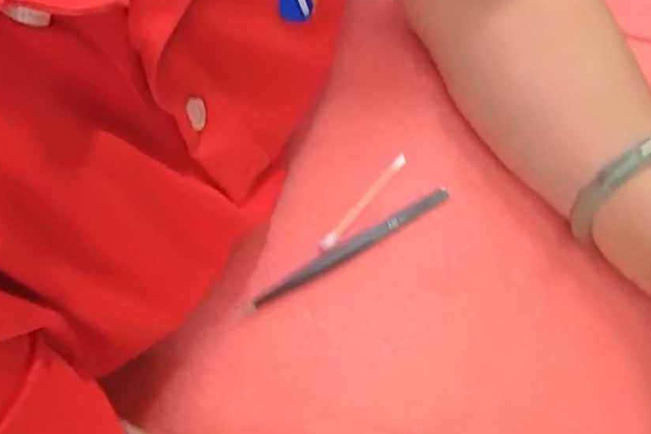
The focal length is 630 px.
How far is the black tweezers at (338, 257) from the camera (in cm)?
35.8
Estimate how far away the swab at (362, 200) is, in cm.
36.2
